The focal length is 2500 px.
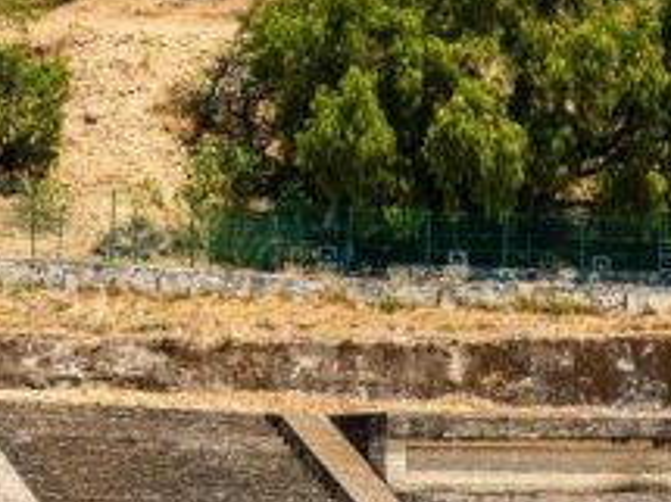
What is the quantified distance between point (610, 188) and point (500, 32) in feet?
14.2

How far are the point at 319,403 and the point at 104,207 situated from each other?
18247 mm

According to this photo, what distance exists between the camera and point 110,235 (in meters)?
54.8

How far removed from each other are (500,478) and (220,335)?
321 inches

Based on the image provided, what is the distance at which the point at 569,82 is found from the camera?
2070 inches

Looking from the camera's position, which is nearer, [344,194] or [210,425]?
[210,425]

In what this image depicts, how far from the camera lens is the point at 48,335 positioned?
41327 mm

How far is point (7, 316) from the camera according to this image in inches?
1760

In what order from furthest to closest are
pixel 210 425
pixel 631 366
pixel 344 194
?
pixel 344 194 → pixel 631 366 → pixel 210 425

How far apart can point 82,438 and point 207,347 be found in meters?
9.30

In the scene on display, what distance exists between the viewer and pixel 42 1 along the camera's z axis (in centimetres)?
6906

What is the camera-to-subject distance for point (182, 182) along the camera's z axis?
5875 cm

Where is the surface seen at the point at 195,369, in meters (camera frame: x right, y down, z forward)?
(-2.35, 1.99, 41.83)

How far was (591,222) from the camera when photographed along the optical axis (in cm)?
5230

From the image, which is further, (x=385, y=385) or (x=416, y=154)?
(x=416, y=154)

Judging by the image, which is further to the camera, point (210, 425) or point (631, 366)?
point (631, 366)

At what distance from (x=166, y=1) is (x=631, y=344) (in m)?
33.4

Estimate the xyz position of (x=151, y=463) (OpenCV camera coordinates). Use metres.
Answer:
(-2.40, 2.77, 32.53)

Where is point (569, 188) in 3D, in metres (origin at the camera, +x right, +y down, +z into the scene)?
(5.19, -1.38, 55.37)

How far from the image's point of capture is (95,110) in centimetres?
6244

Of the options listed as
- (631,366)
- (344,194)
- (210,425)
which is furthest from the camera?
(344,194)

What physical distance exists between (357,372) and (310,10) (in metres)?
15.2

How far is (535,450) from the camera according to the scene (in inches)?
1426
